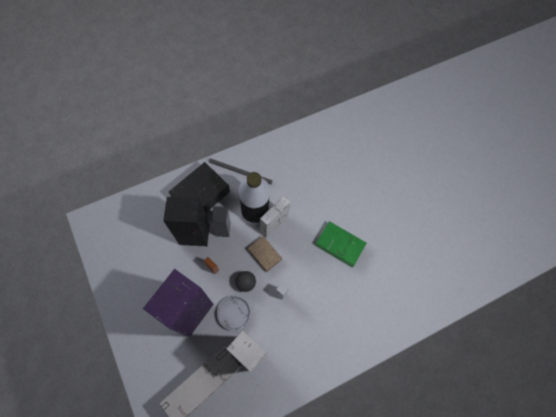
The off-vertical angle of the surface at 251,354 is 90°.
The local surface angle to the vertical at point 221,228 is 0°.
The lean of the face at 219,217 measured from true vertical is 88°.
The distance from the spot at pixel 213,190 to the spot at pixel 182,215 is 17.8 centimeters.
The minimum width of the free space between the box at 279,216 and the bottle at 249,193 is 1.2 centimeters.
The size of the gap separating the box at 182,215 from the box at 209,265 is 3.7 centimeters.
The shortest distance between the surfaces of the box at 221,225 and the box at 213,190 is 3.7 centimeters.
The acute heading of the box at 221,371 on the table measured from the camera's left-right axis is 42°.
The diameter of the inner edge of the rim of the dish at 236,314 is 7.0 centimeters.
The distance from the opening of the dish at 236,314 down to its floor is 1.0 centimeters.
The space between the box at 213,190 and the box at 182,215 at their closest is 0.6 centimeters.
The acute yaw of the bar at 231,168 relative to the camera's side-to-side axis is 20°.
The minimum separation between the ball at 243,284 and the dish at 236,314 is 1.2 centimeters.
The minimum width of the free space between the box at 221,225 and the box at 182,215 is 1.9 centimeters.
